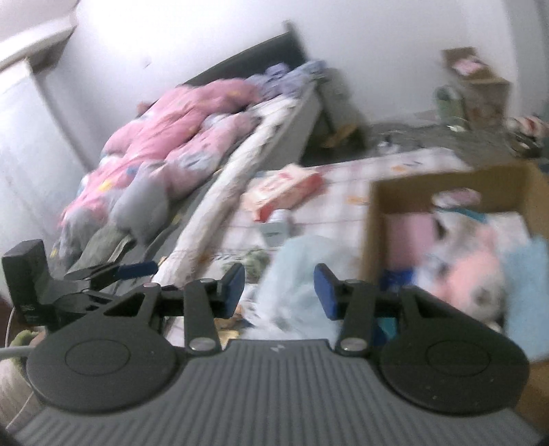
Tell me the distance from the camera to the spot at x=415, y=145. 1.34 m
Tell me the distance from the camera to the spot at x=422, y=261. 0.33 m
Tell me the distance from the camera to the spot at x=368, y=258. 0.29 m
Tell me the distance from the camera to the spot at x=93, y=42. 2.10 m
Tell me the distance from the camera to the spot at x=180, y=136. 1.37 m
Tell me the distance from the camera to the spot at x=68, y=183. 2.13 m
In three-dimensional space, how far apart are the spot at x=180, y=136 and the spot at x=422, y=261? 1.41 m
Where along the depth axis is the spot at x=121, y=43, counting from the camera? 2.05 m
